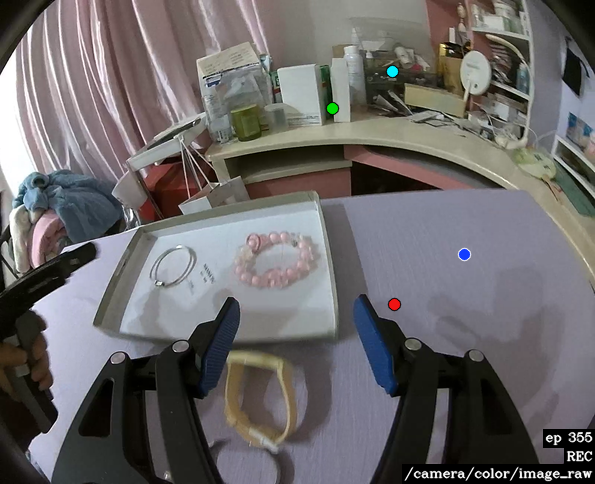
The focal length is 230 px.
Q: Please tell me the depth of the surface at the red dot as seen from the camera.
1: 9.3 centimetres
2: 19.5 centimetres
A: 2
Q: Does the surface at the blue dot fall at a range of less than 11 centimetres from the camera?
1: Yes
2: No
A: 2
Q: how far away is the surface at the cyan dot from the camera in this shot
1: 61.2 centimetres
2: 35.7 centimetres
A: 1
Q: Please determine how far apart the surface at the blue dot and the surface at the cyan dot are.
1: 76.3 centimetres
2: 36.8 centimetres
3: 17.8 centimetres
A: 1
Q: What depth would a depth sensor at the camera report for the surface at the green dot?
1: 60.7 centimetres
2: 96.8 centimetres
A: 1
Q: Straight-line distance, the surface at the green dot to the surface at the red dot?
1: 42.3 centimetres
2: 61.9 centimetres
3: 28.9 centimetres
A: 2
